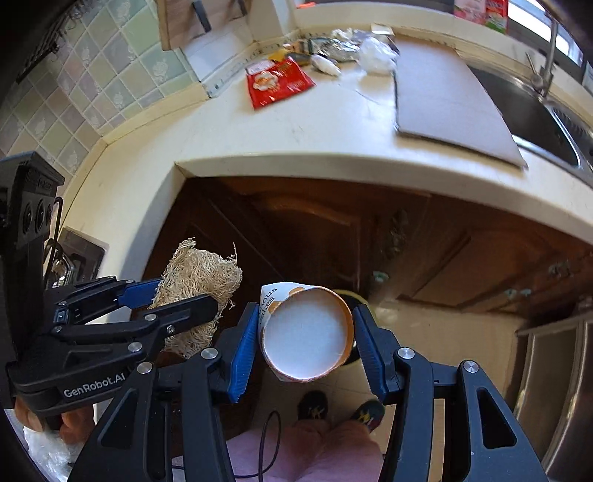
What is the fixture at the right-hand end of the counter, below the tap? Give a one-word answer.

Sink

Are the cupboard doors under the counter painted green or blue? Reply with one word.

Brown

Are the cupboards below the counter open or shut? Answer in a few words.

They are shut.

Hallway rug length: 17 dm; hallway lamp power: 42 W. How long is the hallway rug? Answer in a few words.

17 dm long

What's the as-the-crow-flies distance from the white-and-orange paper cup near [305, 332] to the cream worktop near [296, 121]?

9.4 inches

